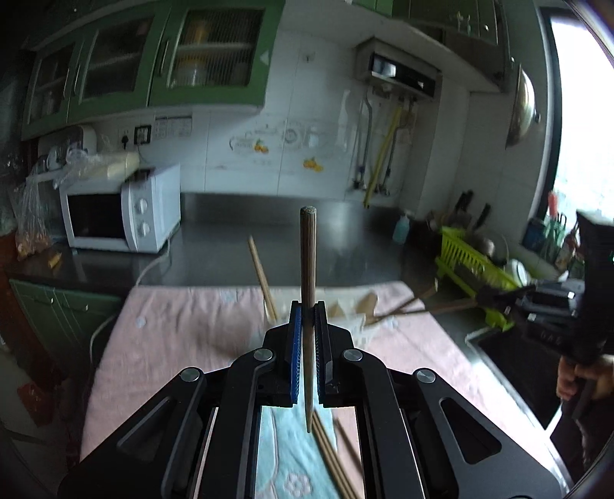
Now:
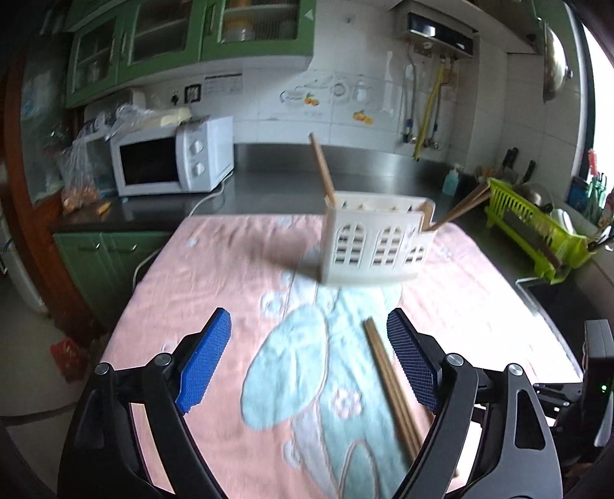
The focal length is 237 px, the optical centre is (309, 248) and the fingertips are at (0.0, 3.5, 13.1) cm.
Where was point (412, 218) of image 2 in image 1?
[352, 321]
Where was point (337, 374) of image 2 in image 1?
[287, 461]
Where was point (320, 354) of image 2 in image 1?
[270, 446]
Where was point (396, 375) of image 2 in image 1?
[339, 460]
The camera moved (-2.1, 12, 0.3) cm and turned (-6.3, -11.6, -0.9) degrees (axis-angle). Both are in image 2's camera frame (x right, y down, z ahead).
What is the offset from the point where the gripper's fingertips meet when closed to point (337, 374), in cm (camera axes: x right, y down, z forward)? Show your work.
Same point in image 1: (287, 461)
Lens distortion: too large to triangulate
Depth ~ 26.2 cm
Right of the camera ~ 3.5 cm
Down from the camera ~ 15.6 cm
From the fingertips = (right, down, depth) - fingertips = (3.5, 15.6, 26.2) - (0.0, 3.5, 13.1) = (3.5, 12.1, 13.1) cm
Between the fingers? no
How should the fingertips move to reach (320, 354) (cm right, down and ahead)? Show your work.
Same point in image 1: (270, 446)
Lens distortion: too large to triangulate
Depth ~ 28.5 cm
Right of the camera ~ 1.4 cm
Down from the camera ~ 13.8 cm
From the fingertips = (right, down, depth) - fingertips = (1.4, 13.8, 28.5) - (0.0, 3.5, 13.1) = (1.4, 10.3, 15.4) cm
Between the fingers? no
